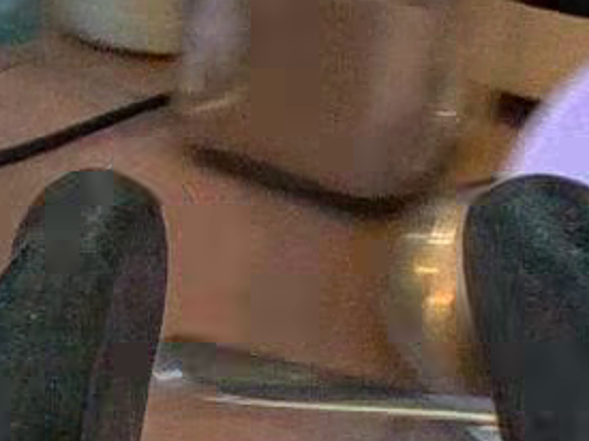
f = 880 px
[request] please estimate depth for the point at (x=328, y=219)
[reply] 32.7 cm.
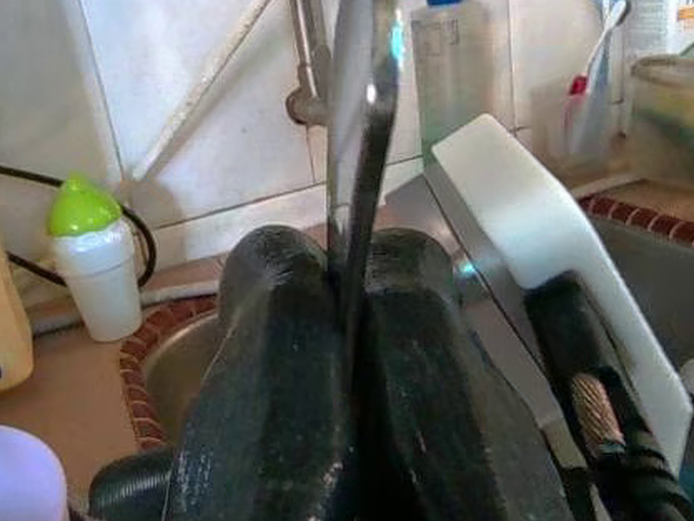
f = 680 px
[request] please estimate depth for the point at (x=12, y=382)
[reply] 36.3 cm.
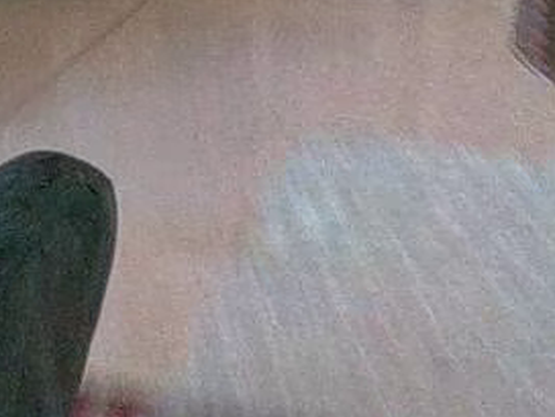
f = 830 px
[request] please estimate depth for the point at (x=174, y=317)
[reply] 21.2 cm.
